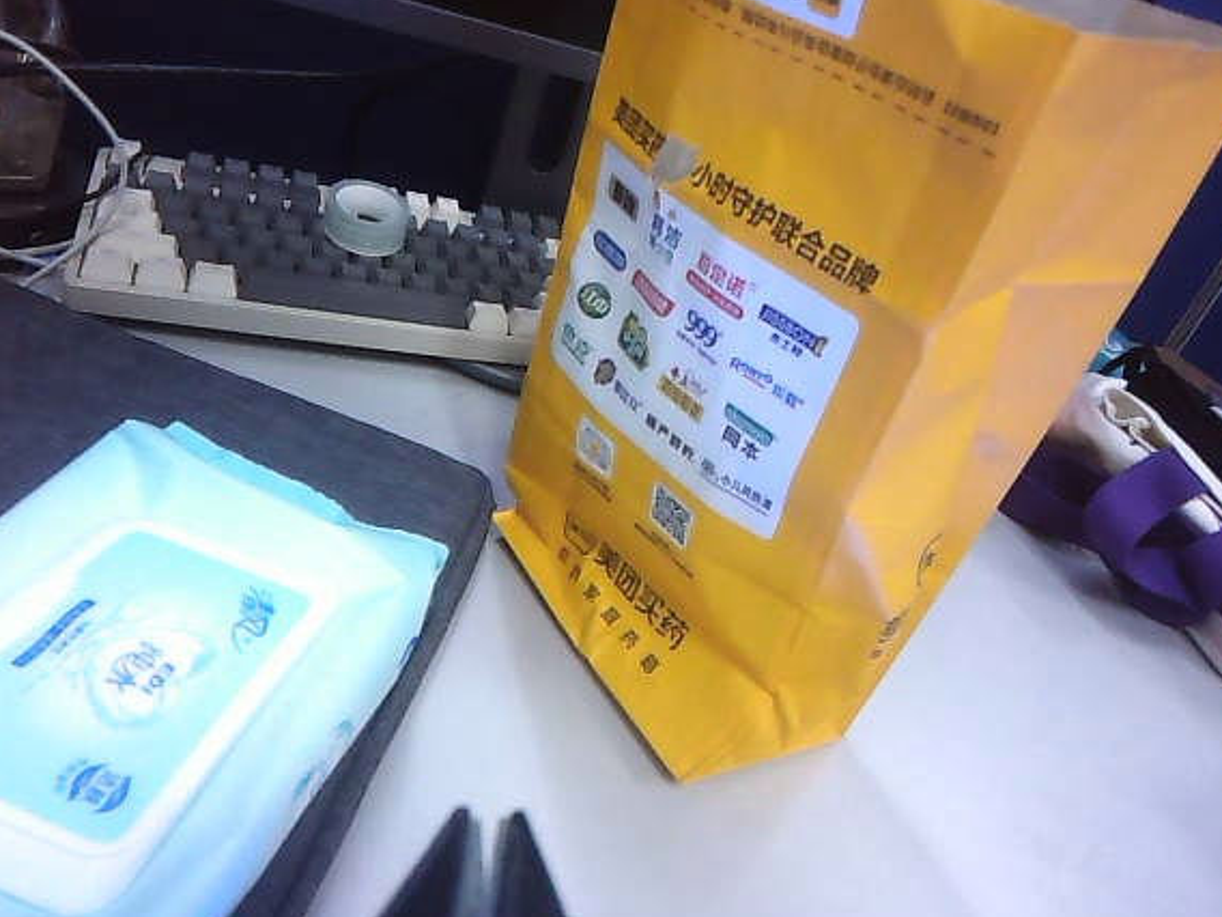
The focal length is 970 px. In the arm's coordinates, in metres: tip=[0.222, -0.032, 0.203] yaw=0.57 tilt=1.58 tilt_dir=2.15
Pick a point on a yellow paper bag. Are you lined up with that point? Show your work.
Yellow paper bag: at (850, 311)
Going straight down, the gripper lands: below the image
Offset right in the image ≈ 0.080 m
Offset up in the image ≈ 0.183 m
Image right, in the arm's axes = (cos(yaw), sin(yaw)) = (cos(0.57), sin(0.57)) = (0.842, 0.540)
Image up, in the arm's axes = (-sin(yaw), cos(yaw)) = (-0.540, 0.842)
Move = offset right × image right + offset up × image up = 0.080 × (0.842, 0.540) + 0.183 × (-0.540, 0.842) = (-0.031, 0.197) m
New position = tip + move = (0.222, -0.032) + (-0.031, 0.197) = (0.191, 0.165) m
Length of the move = √((-0.031)² + 0.197²) = 0.199 m
Lined up (within 0.02 m)? 0.199 ≥ 0.02, so no
